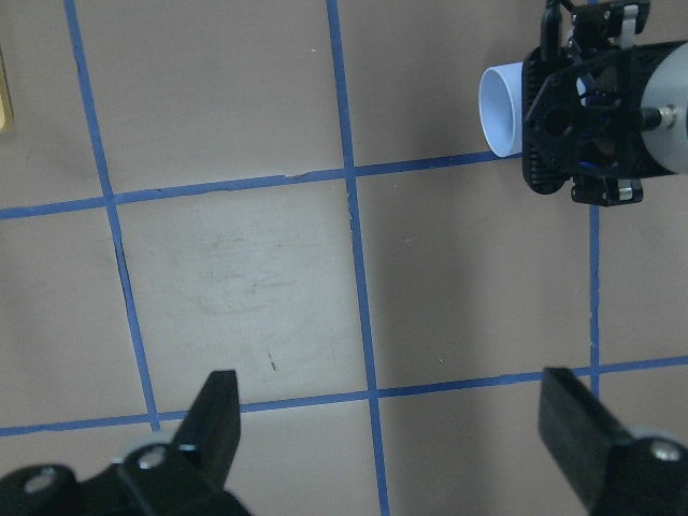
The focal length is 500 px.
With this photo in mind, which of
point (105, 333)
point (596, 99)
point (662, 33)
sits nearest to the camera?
point (596, 99)

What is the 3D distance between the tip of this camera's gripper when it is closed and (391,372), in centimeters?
39.3

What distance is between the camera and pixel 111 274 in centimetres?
51.6

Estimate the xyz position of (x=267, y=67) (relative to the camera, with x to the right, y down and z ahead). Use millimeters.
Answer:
(-81, -179, 476)

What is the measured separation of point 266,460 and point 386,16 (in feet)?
1.572

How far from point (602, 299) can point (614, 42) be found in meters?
0.297

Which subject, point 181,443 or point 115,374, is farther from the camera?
point 115,374

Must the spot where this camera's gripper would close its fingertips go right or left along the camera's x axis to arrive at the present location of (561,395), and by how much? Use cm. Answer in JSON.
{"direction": "right", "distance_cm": 4.2}

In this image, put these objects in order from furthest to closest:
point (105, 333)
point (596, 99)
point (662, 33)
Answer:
point (105, 333) → point (662, 33) → point (596, 99)

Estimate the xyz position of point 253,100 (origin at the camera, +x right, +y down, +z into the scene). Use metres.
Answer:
(-0.096, -0.150, 0.482)

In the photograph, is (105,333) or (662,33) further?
(105,333)

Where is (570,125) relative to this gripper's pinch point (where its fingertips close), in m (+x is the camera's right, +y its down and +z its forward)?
(0.108, -0.111, 0.118)

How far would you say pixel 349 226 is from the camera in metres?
0.508

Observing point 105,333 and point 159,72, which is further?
point 105,333

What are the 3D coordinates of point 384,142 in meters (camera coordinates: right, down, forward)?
(0.031, -0.111, 0.491)

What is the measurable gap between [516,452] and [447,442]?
79mm

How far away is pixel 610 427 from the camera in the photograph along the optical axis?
0.110 metres

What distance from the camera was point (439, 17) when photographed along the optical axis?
0.468 meters

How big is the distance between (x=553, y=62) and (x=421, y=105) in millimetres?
178

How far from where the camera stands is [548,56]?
32.0 centimetres

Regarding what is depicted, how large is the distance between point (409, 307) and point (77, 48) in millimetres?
407

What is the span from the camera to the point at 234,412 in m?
0.140

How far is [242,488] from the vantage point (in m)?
0.569

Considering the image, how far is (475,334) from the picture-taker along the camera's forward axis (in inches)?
21.00

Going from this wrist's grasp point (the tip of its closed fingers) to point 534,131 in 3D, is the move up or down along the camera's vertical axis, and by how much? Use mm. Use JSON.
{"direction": "up", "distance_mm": 108}

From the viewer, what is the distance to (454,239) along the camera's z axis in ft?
1.679

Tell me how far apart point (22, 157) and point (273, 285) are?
27.5 centimetres
